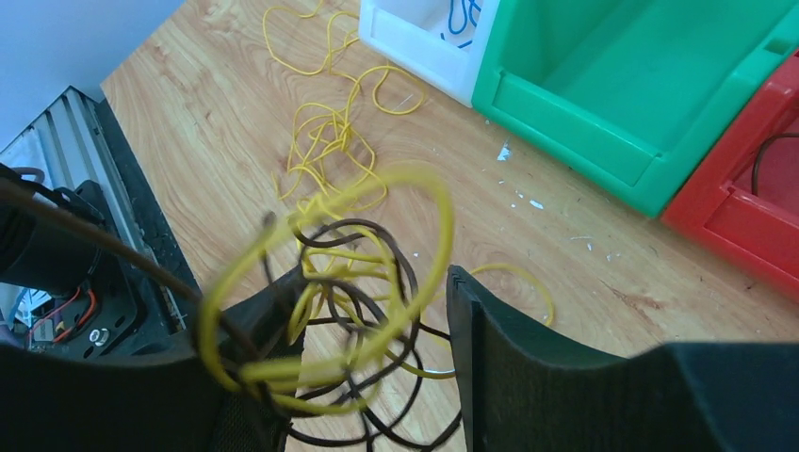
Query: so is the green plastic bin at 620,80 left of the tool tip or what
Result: no
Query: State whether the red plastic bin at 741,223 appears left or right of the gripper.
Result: right
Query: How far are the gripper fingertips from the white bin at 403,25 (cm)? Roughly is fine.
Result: 20 cm
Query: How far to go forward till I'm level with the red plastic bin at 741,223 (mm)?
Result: 24 mm
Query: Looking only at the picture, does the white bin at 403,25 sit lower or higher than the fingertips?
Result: higher
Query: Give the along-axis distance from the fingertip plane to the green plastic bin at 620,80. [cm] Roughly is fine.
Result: 15 cm
